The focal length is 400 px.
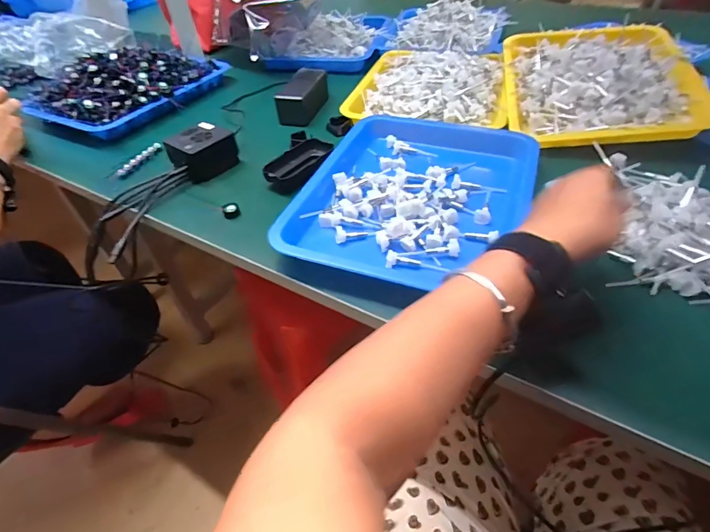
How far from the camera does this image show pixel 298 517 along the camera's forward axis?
0.168 metres

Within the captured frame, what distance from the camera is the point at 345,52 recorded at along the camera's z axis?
86.2 cm

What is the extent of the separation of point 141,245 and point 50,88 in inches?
14.67

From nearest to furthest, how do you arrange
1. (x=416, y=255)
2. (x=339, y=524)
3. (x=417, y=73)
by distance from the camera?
(x=339, y=524), (x=416, y=255), (x=417, y=73)

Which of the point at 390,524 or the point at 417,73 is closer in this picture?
the point at 390,524

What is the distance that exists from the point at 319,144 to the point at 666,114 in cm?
47.2

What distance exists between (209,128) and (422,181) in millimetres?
326

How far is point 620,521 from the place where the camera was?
18.13 inches

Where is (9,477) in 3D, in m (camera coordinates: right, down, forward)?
(-0.859, 0.527, 0.993)

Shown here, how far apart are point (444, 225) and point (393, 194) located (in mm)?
73

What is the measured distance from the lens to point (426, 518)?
1.458 ft

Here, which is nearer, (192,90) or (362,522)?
(362,522)

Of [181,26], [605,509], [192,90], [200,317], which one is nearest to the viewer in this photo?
[605,509]

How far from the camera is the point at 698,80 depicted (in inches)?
21.60

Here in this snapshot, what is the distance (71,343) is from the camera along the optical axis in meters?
0.742

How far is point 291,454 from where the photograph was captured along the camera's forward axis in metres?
0.185

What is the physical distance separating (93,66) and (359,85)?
0.468 m

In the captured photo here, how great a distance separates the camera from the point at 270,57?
782 mm

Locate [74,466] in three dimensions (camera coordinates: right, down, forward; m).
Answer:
(-0.734, 0.527, 1.047)

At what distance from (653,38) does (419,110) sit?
371mm

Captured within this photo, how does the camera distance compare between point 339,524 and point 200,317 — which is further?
point 200,317

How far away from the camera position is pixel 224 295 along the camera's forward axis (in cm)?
114.3

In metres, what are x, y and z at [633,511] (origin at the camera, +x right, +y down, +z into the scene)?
(0.325, 0.287, 0.467)
